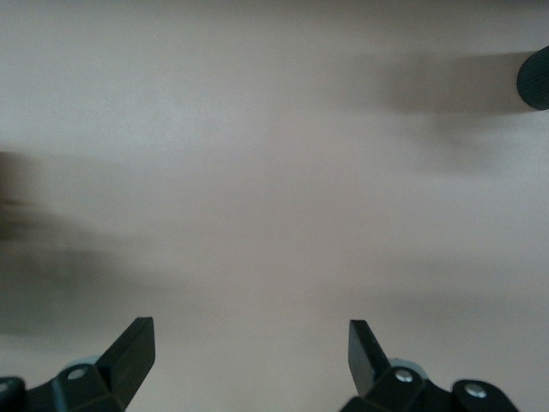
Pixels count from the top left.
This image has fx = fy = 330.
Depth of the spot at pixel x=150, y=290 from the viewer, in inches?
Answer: 24.7 inches.
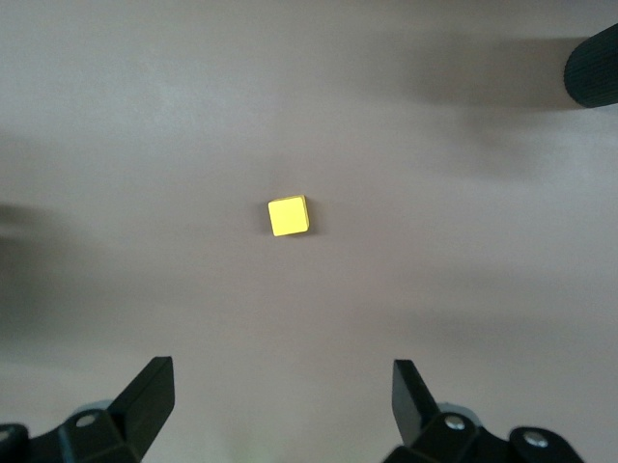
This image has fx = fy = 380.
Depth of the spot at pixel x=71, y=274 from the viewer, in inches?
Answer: 24.3 inches.
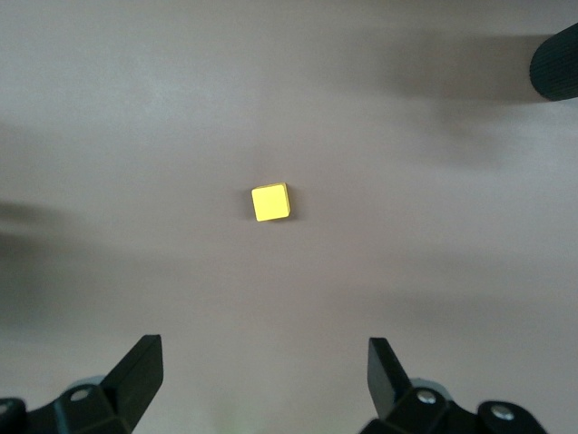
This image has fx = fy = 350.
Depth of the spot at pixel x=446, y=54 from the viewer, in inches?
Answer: 20.7 inches.
